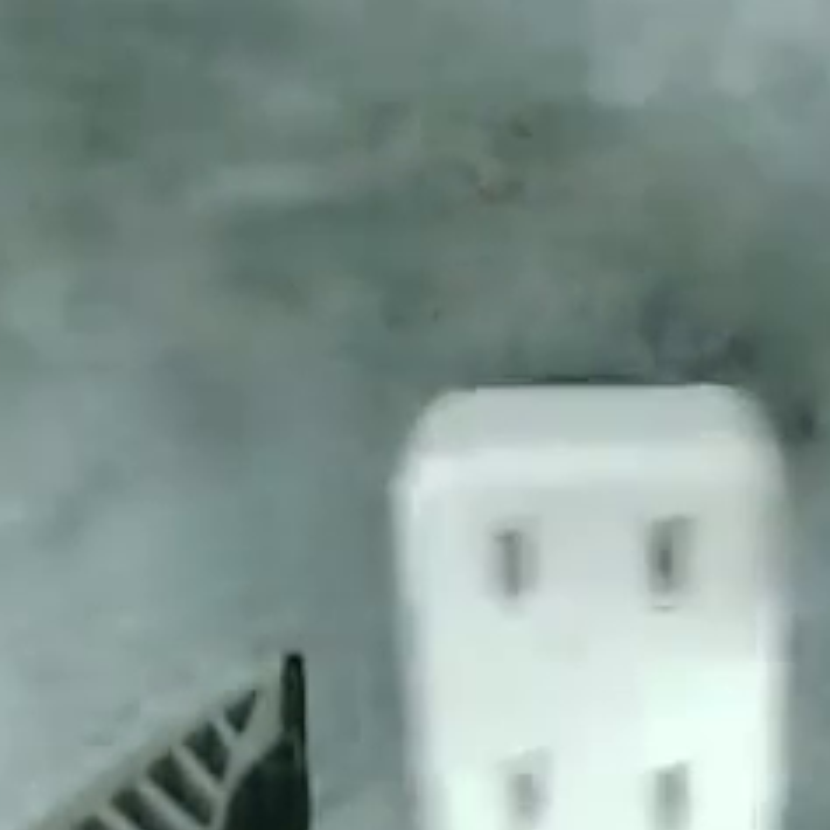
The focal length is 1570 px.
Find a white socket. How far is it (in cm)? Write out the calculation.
Location: (593, 667)
Opposite edges: (407, 695), (782, 695)
Size in pixels = 782 - 407 = 375 px
Actual size: about 3.1 cm
Distance = focal length * actual size / size in pixels = 1570 * 3.1 / 375 = 13.0 cm
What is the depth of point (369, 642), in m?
0.154
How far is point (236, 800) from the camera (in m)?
0.106
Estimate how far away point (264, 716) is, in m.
0.114
